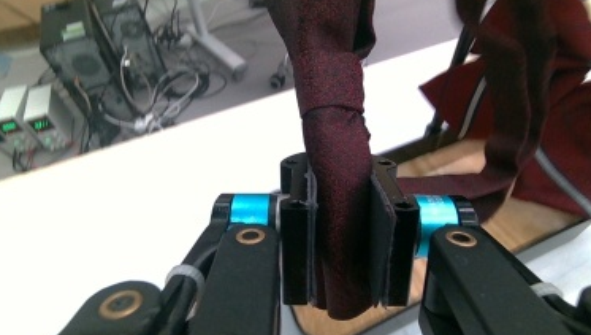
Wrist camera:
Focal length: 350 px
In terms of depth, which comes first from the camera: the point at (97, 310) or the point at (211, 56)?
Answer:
the point at (97, 310)
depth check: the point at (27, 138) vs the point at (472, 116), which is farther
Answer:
the point at (27, 138)
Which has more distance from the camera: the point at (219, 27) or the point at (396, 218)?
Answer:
the point at (219, 27)
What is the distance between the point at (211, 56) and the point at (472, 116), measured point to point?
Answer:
1.61 m
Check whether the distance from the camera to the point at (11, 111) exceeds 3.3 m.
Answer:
no
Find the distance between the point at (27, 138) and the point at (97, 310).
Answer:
1.67 m
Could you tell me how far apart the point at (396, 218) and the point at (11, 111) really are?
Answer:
1.68 m
